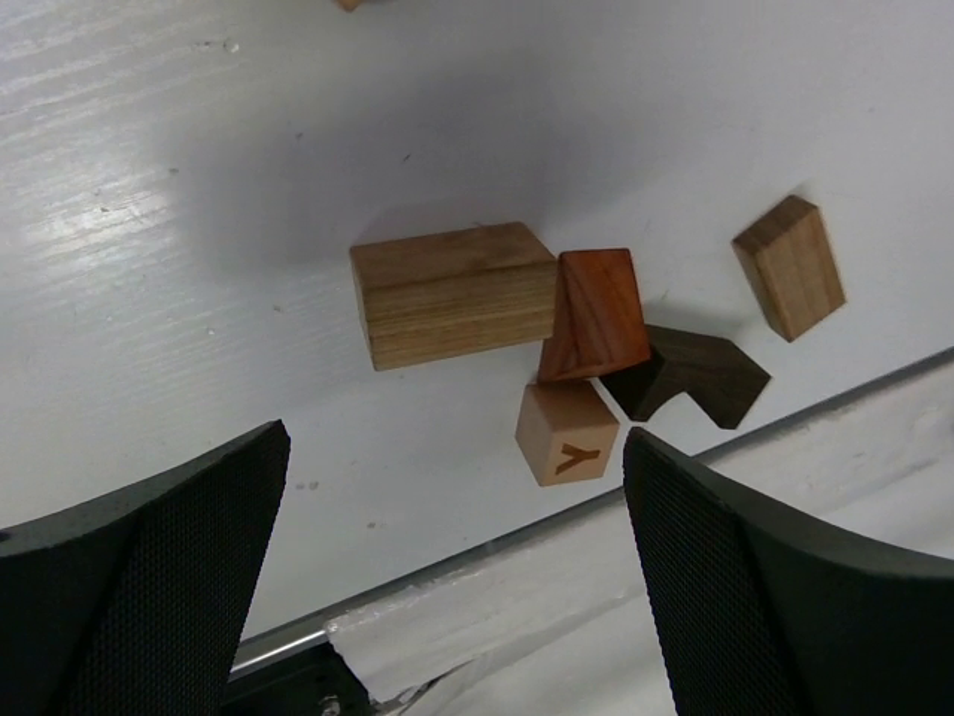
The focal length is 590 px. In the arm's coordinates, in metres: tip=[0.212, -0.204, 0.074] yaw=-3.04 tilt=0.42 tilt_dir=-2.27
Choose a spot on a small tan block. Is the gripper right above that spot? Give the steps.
Small tan block: pixel (568, 431)
Going straight down, the gripper lands at: (418, 351)
Gap right in the image ~ 0.056 m
Gap up in the image ~ -0.048 m
Image right, in the arm's axes = (cos(yaw), sin(yaw)) = (cos(-3.04), sin(-3.04)) = (-0.995, -0.101)
Image up, in the arm's axes = (-sin(yaw), cos(yaw)) = (0.101, -0.995)
Move = gap right * image right + gap up * image up = 0.056 * (-0.995, -0.101) + (-0.048) * (0.101, -0.995) = (-0.061, 0.042) m
Target = tip + move = (0.212, -0.204) + (-0.061, 0.042) = (0.151, -0.162) m
Length of the move = sqrt((-0.061)**2 + 0.042**2) = 0.074 m
Lined up (within 0.02 m)? 0.074 >= 0.02, so no
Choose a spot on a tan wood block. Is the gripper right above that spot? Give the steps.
Tan wood block: pixel (783, 252)
Going straight down, the gripper lands at: (418, 351)
Gap right in the image ~ 0.147 m
Gap up in the image ~ 0.008 m
Image right, in the arm's axes = (cos(yaw), sin(yaw)) = (cos(-3.04), sin(-3.04)) = (-0.995, -0.101)
Image up, in the arm's axes = (-sin(yaw), cos(yaw)) = (0.101, -0.995)
Move = gap right * image right + gap up * image up = 0.147 * (-0.995, -0.101) + 0.008 * (0.101, -0.995) = (-0.145, -0.023) m
Target = tip + move = (0.212, -0.204) + (-0.145, -0.023) = (0.067, -0.227) m
Length of the move = sqrt((-0.145)**2 + (-0.023)**2) = 0.147 m
Lined up (within 0.02 m)? 0.147 >= 0.02, so no
